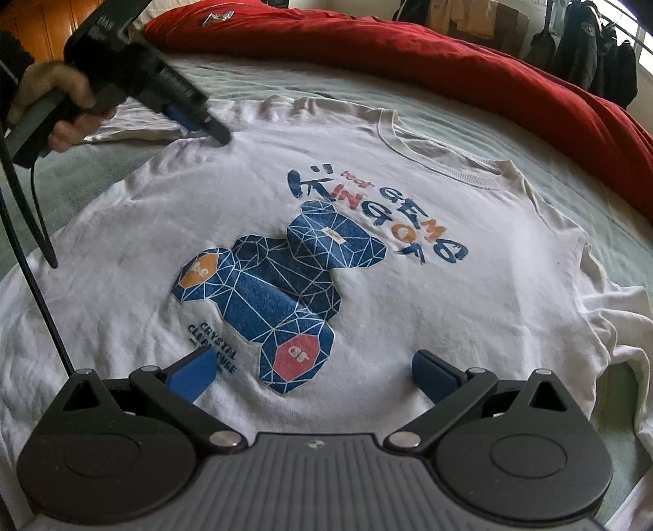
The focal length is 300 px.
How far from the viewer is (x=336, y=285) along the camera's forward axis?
0.172 m

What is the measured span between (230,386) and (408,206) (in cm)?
17.7

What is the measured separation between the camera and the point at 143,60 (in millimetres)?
153

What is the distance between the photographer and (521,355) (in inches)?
5.83

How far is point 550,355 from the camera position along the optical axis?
0.487 feet

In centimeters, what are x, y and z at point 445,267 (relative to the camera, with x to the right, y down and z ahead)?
(8.4, -0.9, 18.5)

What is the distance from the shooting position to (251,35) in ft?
1.804

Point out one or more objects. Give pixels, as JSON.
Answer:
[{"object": "dark sleeve", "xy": [10, 61]}, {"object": "black cable", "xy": [36, 230]}, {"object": "bed", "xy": [592, 204]}]

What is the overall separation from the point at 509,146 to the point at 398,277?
337mm

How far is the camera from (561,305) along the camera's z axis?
0.173m

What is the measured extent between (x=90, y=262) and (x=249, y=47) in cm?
68.0

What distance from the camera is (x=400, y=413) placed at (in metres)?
0.132

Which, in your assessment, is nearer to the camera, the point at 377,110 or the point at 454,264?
the point at 454,264

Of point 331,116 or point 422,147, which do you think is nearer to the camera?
point 422,147

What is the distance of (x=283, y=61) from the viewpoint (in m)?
0.539

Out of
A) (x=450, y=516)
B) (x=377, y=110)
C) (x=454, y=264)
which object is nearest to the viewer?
(x=450, y=516)

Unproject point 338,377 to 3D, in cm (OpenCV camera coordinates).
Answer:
(1.1, 4.6, 14.2)

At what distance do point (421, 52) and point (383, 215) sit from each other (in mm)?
451
